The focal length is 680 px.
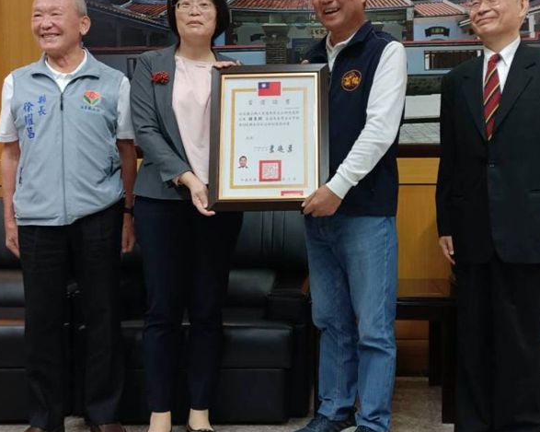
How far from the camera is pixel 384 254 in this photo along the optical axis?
85.1 inches

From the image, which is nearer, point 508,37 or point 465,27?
point 508,37

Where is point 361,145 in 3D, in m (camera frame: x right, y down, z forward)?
(0.28, -0.21, 2.05)

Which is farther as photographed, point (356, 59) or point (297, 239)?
point (297, 239)

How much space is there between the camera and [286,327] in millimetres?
2531

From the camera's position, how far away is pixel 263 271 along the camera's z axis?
9.89ft

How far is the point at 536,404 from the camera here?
2.14 metres

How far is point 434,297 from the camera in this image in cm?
258

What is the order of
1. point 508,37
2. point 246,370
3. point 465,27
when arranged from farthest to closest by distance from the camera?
point 465,27 > point 246,370 > point 508,37

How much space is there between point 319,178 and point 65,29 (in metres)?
0.98

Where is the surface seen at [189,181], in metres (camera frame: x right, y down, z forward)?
(-0.25, -0.10, 2.10)

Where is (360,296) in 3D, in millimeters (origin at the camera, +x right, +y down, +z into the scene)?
(287, 255, 2185)

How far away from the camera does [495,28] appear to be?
205 centimetres

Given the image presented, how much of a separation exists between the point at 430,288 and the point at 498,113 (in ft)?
3.03

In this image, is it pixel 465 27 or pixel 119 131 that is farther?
pixel 465 27

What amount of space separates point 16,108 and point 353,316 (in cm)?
134

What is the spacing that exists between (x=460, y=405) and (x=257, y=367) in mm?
731

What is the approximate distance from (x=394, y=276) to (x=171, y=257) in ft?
2.37

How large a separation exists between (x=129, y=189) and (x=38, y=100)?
423mm

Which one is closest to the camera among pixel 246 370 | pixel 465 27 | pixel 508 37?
pixel 508 37

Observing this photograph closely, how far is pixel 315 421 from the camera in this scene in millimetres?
2388

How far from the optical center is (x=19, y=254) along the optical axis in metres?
2.35

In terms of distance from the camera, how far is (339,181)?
205cm
